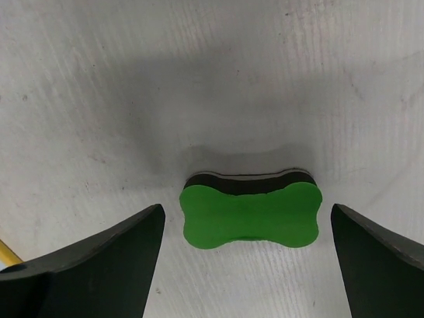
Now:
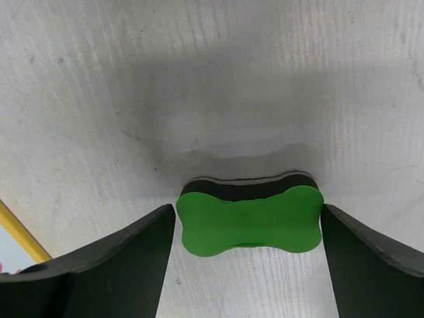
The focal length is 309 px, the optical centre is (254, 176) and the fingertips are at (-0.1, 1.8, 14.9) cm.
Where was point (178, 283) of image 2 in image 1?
[159, 292]
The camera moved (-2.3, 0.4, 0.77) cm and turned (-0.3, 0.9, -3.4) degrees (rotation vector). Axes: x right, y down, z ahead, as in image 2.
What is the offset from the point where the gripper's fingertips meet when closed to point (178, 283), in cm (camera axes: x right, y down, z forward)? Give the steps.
Same point in image 1: (159, 292)
Lens distortion: small
Corrected for the turn = (159, 292) rotated by (0.3, -0.9, 3.4) degrees = (147, 285)
Shift in x = 147 − 178 = -31 px
Pixels from centre = 147 − 254 = -107 px
Depth = (focal length × move right − pixels from centre × move ahead) / shift = (309 × (-2.3) − (-107) × 0.77) / (-31) = (-710.7 − (-82.39)) / (-31) = -628.31 / (-31) = 20.3 cm
Right of the camera = (x − centre x) × depth / focal length = (178 − 254) × 20.3 / 309 = -5.0 cm
Down from the camera = (y − centre y) × depth / focal length = (283 − 176) × 20.3 / 309 = 7.0 cm
From the fingertips = (right, down, depth) − fingertips = (-5.0, 7.0, 20.3) − (-0.1, 1.8, 14.9) = (-4.9, 5.2, 5.4) cm
If I closed now, would that point be between the fingertips? no
